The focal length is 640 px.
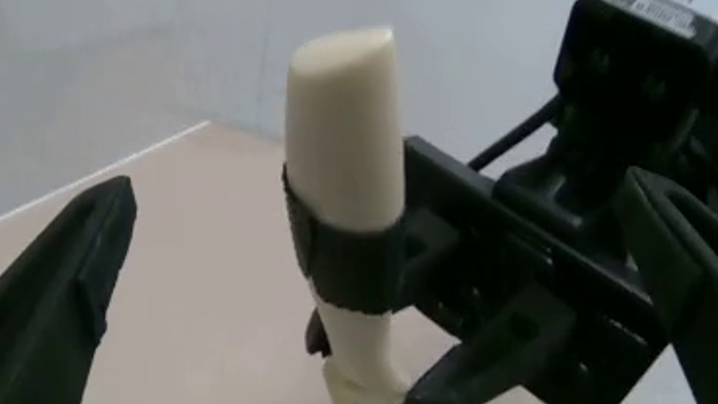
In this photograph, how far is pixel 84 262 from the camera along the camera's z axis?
9.9cm

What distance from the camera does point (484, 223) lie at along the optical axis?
0.217m

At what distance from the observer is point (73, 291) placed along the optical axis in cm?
9.5

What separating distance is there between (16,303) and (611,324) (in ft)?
0.538

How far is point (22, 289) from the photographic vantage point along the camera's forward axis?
0.090 m

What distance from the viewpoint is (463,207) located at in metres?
0.222

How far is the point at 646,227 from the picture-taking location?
0.118 m

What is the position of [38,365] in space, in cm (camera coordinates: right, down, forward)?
(-4.2, 2.2, 8.1)

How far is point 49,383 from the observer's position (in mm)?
85

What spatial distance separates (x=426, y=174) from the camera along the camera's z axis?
8.95 inches

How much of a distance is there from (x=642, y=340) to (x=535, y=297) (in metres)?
0.033

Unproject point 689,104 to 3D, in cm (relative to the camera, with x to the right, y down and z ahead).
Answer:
(9.8, -2.9, 19.6)

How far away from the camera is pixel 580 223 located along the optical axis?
0.202m

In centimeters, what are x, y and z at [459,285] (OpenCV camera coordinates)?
(3.5, 3.0, 22.9)

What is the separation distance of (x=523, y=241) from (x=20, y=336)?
158 millimetres
